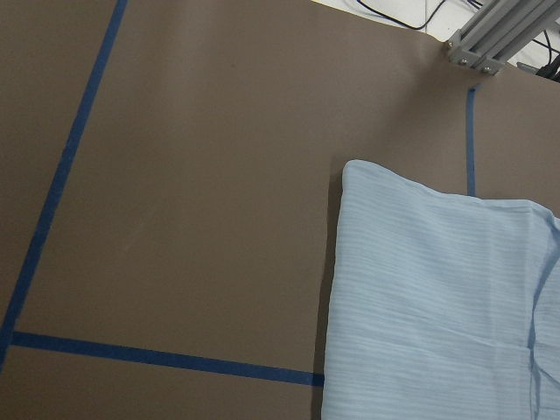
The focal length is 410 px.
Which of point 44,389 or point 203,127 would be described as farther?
point 203,127

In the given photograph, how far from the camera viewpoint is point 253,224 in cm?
36.7

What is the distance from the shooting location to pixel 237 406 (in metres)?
0.317

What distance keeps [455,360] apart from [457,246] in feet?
0.370

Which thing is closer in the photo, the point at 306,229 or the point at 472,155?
the point at 306,229

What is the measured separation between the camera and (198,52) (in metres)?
0.409

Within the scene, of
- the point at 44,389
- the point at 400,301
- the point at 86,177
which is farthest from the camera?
the point at 400,301

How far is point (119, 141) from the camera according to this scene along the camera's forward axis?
0.360 meters

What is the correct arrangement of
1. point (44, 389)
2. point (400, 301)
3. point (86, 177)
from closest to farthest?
point (44, 389) < point (86, 177) < point (400, 301)

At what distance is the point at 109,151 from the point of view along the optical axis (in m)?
0.355

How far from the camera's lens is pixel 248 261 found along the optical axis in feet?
1.165

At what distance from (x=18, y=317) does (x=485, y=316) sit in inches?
16.00

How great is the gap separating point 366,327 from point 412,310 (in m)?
0.053

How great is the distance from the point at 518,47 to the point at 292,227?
334 millimetres

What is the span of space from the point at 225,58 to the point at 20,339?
30.7 centimetres

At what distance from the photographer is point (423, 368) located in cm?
36.0

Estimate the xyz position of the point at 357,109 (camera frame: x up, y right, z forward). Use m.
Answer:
(0.110, 0.083, 0.437)

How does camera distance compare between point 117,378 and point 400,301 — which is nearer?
point 117,378

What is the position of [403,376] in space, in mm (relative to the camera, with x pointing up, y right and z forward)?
(-142, 107, 352)

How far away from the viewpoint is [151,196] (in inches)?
13.83

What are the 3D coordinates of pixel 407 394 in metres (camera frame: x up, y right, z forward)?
(-0.155, 0.108, 0.347)

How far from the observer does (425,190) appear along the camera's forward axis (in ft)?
1.400

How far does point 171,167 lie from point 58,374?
0.605 ft
